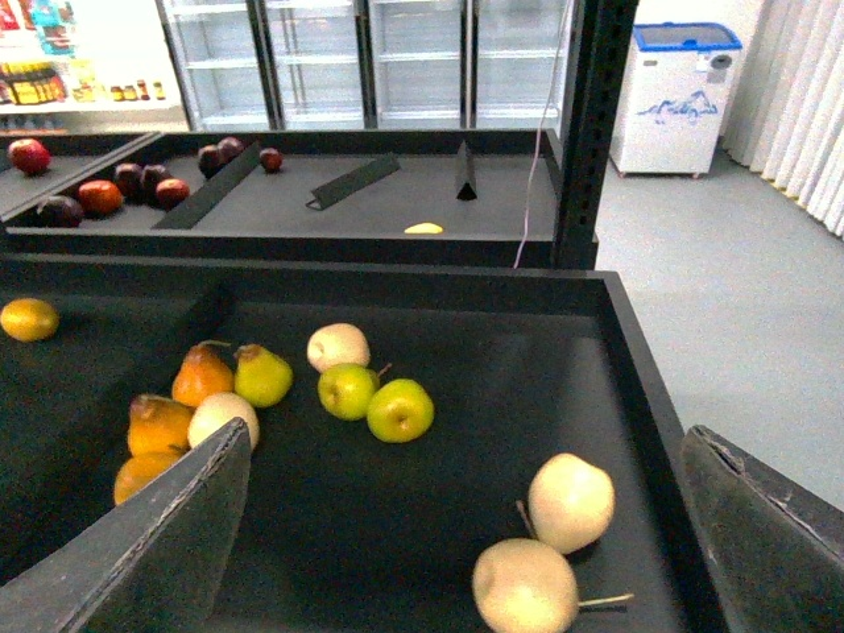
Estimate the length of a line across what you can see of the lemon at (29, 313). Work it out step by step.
Physical size ≈ 6.8 cm
Edges: (29, 298), (29, 340)
Size in pixels = 340 − 298 = 42 px
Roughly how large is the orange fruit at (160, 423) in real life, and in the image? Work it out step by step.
Physical size ≈ 6.2 cm
Edges: (160, 397), (160, 451)
Size in pixels = 451 − 397 = 54 px
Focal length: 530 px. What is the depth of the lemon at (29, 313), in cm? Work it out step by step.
Distance = focal length × physical size / size in pixels = 530 × 6.8 / 42 = 85.8 cm
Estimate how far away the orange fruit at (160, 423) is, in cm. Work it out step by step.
Distance = focal length × physical size / size in pixels = 530 × 6.2 / 54 = 60.9 cm
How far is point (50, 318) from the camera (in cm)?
82.9
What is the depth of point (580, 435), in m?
0.634
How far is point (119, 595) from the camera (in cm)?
6.3
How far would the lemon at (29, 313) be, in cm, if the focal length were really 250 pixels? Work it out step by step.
Distance = focal length × physical size / size in pixels = 250 × 6.8 / 42 = 40.5 cm
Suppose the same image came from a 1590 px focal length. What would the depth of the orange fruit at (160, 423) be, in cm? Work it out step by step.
Distance = focal length × physical size / size in pixels = 1590 × 6.2 / 54 = 182.6 cm
